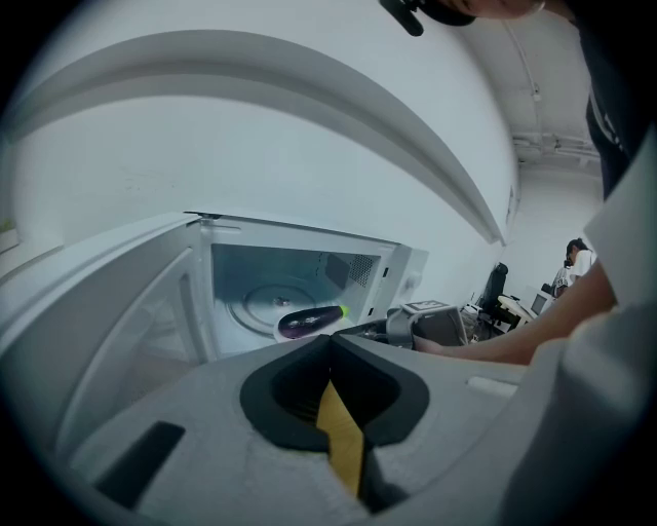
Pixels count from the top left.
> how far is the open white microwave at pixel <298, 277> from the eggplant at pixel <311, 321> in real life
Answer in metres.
The distance is about 0.250 m.
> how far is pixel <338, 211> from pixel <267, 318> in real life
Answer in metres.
The distance is about 0.453 m.
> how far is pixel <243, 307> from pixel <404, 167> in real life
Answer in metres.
The distance is about 0.847 m.
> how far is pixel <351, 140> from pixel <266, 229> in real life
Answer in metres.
The distance is about 0.559 m.
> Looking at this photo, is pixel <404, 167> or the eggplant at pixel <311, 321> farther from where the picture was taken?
The farther one is pixel <404, 167>.
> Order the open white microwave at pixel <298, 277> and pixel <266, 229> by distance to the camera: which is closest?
It looks like pixel <266, 229> is nearer.
